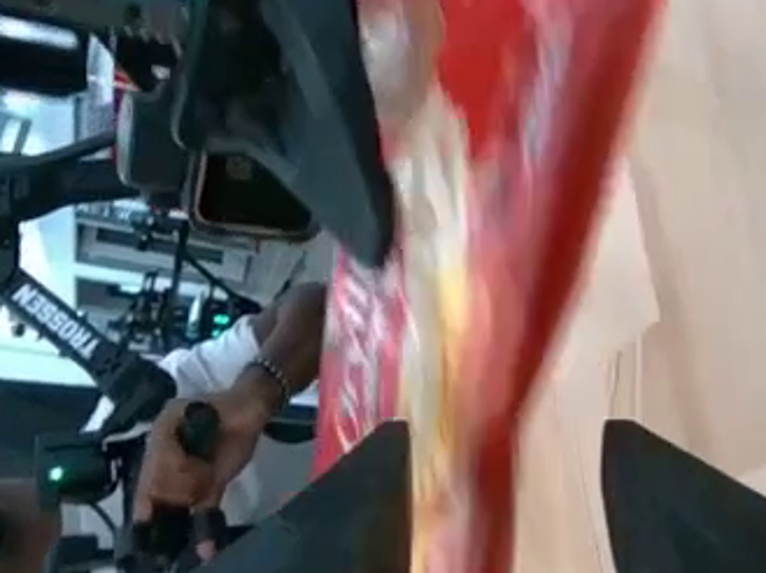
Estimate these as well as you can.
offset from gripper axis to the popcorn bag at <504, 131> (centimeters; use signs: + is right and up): [-0.1, 4.1]
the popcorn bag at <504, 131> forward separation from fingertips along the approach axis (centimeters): 2.9
